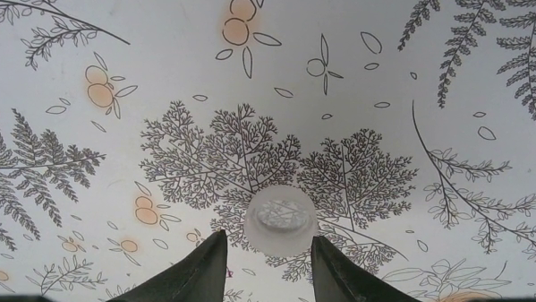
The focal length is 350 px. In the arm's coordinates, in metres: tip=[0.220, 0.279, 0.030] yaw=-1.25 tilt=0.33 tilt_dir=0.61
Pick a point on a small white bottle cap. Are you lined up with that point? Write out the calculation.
Small white bottle cap: pixel (280, 228)
Spot straight below the gripper: (273, 215)
Offset right in the picture ≈ 0.003 m
Offset up in the picture ≈ -0.007 m
Picture right, in the arm's axes = (cos(yaw), sin(yaw)) = (cos(-1.25), sin(-1.25)) = (0.315, -0.949)
Picture up, in the arm's axes = (-sin(yaw), cos(yaw)) = (0.949, 0.315)
Move = offset right × picture right + offset up × picture up = 0.003 × (0.315, -0.949) + (-0.007) × (0.949, 0.315) = (-0.006, -0.005) m
Goal = tip + move = (0.220, 0.279) + (-0.006, -0.005) = (0.214, 0.274) m
Length of the move = √((-0.006)² + (-0.005)²) = 0.008 m
Lined up (within 0.02 m)? 0.008 < 0.02, so yes
